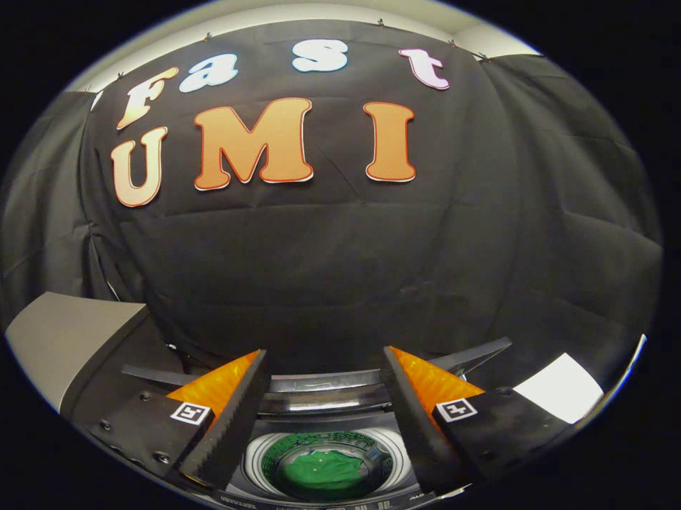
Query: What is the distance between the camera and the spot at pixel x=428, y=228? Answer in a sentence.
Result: Its depth is about 738 mm.
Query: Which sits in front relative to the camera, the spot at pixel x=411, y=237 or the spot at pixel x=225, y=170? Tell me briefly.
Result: Closer: the spot at pixel x=225, y=170
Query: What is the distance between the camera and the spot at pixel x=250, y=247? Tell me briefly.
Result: Close to 711 mm.
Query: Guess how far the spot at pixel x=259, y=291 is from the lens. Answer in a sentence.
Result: The camera is 766 mm from the spot at pixel x=259, y=291.
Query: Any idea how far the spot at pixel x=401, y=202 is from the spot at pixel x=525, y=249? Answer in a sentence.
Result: That's roughly 560 mm.
